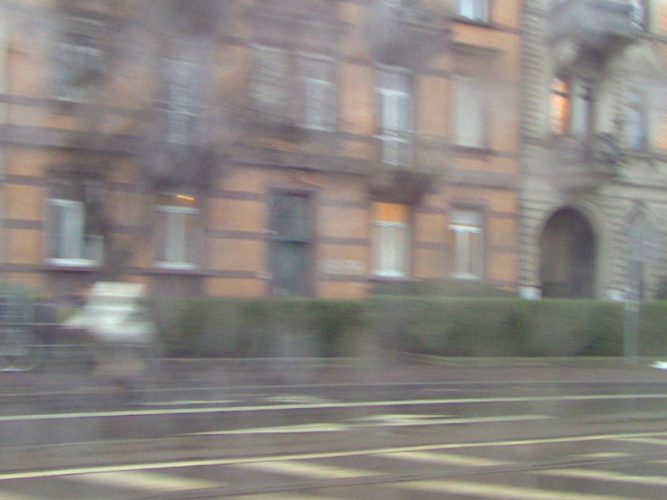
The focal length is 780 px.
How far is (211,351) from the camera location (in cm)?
1389

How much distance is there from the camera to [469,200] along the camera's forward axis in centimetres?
2346

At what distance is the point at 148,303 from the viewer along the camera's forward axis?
997 cm

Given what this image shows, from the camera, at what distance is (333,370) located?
41.2 feet

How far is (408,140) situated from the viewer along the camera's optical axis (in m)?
22.4

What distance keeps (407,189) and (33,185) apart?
10209 millimetres

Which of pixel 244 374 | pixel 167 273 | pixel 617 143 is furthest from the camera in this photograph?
pixel 617 143

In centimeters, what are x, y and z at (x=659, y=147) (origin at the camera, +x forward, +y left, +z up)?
(2714, -1053, 317)

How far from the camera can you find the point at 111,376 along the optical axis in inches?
391

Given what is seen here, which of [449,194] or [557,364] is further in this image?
[449,194]

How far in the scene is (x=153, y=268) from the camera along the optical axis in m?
18.5

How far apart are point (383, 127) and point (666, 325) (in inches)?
336

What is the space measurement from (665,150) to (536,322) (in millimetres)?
12858

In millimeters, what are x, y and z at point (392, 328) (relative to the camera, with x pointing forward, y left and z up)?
(17554, -1259, -1701)

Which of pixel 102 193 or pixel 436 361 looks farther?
pixel 436 361

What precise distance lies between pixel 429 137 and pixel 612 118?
277 inches

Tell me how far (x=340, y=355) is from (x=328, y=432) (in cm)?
144

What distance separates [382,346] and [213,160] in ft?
17.9

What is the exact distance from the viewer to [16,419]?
1243 centimetres

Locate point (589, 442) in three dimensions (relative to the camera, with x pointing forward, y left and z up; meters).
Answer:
(8.18, -2.56, -1.89)

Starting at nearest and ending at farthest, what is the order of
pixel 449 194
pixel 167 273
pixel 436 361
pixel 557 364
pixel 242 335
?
pixel 242 335
pixel 436 361
pixel 557 364
pixel 167 273
pixel 449 194

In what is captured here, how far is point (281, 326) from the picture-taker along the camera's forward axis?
1455 cm

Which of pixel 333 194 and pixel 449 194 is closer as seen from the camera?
pixel 333 194
